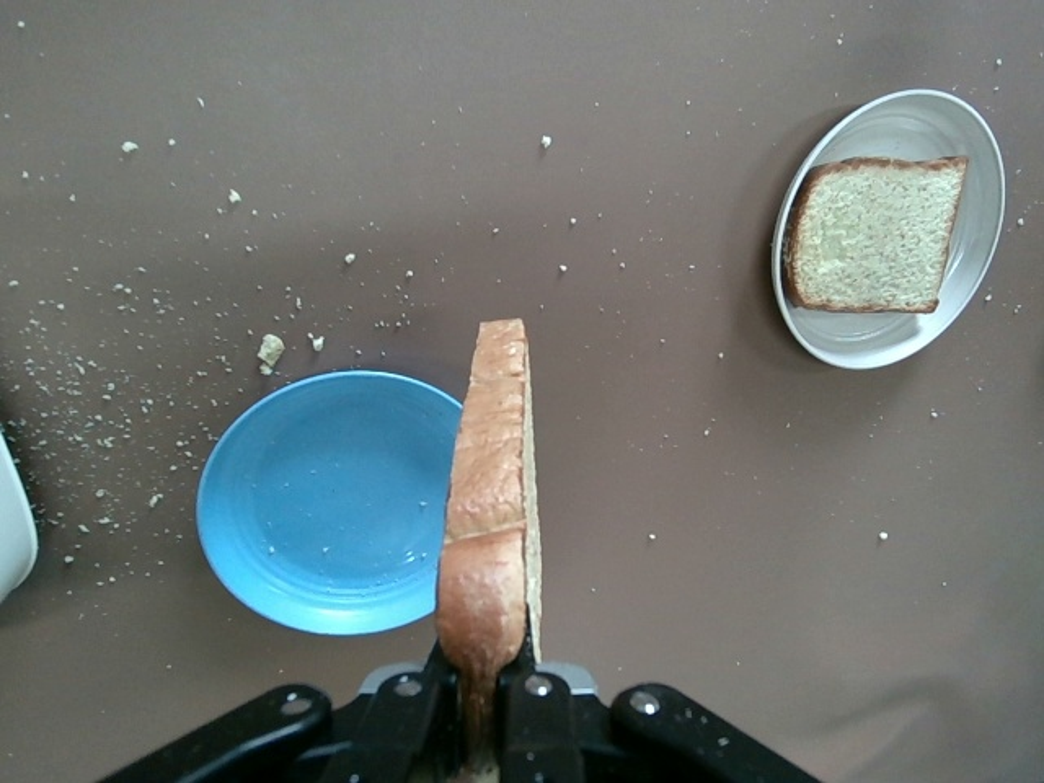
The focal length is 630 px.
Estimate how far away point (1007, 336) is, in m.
0.55
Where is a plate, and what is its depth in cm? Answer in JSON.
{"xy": [915, 123], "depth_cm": 44.6}
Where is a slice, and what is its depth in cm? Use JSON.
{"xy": [871, 219], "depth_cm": 44.5}
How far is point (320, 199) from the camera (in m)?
0.37
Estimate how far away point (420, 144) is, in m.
0.37
